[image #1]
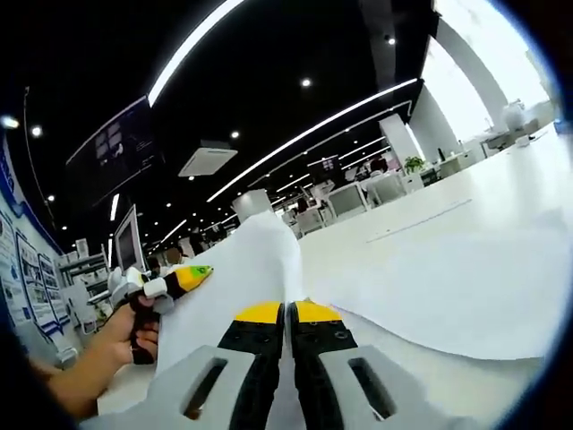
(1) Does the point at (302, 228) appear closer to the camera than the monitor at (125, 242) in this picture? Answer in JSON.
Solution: {"estimate": false}
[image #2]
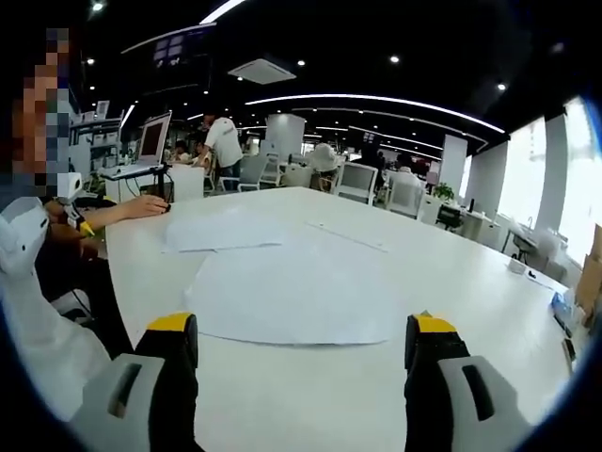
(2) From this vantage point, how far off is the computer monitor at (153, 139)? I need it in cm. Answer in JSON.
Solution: {"estimate_cm": 68.3}
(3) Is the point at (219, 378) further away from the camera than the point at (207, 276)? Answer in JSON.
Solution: {"estimate": false}
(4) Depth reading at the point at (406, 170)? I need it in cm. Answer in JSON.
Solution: {"estimate_cm": 230.9}
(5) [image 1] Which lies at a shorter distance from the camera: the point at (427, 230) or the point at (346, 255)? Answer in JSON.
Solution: {"estimate": "point at (427, 230)"}
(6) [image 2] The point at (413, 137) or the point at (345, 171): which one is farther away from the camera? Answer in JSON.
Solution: {"estimate": "point at (413, 137)"}
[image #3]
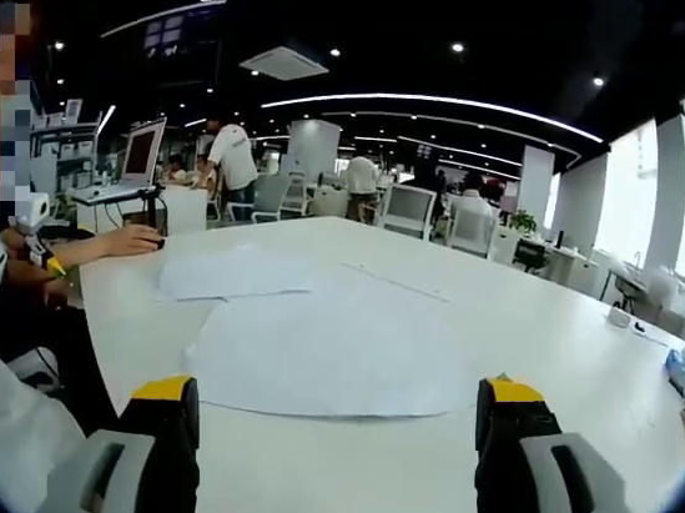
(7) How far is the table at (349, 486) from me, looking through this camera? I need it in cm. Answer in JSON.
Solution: {"estimate_cm": 15.0}
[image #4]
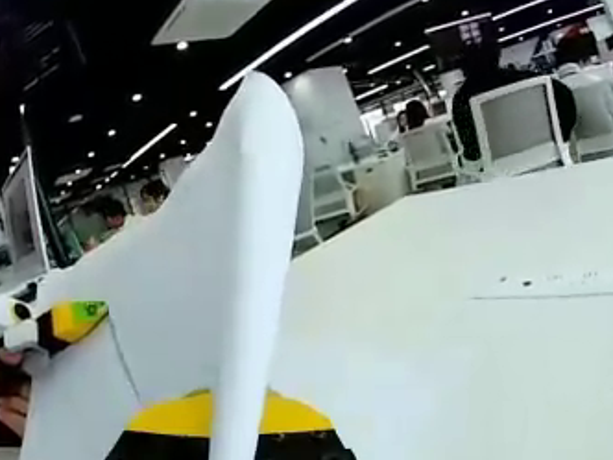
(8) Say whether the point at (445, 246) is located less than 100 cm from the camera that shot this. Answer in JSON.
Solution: {"estimate": true}
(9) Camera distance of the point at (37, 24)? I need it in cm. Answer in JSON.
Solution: {"estimate_cm": 54.4}
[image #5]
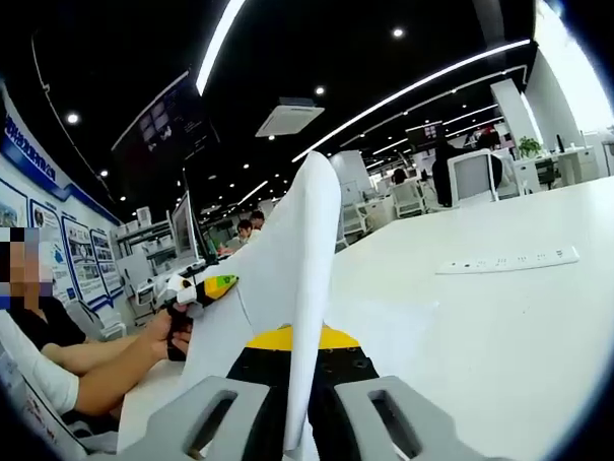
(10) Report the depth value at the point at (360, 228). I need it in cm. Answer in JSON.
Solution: {"estimate_cm": 333.3}
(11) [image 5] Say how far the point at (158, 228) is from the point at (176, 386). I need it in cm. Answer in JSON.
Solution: {"estimate_cm": 509.6}
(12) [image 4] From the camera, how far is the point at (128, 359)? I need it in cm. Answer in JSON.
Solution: {"estimate_cm": 21.9}
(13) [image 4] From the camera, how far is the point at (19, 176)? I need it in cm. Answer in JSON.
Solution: {"estimate_cm": 64.4}
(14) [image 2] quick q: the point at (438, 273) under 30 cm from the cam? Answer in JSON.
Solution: {"estimate": false}
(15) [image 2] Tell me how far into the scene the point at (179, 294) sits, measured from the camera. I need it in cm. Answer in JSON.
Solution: {"estimate_cm": 25.9}
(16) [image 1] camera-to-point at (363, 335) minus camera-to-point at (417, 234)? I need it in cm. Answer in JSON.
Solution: {"estimate_cm": -16.3}
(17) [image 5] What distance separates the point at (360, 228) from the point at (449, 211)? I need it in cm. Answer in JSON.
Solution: {"estimate_cm": 257.1}
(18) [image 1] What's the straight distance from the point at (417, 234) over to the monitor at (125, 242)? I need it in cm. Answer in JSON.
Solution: {"estimate_cm": 93.8}
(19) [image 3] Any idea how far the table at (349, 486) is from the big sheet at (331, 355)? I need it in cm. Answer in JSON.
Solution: {"estimate_cm": 17.9}
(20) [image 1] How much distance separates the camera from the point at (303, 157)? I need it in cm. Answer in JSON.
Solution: {"estimate_cm": 574.8}
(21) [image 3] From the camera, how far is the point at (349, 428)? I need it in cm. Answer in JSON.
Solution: {"estimate_cm": 21.2}
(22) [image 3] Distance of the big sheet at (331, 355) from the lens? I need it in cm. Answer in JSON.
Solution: {"estimate_cm": 31.8}
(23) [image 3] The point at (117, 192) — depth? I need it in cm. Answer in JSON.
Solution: {"estimate_cm": 58.5}
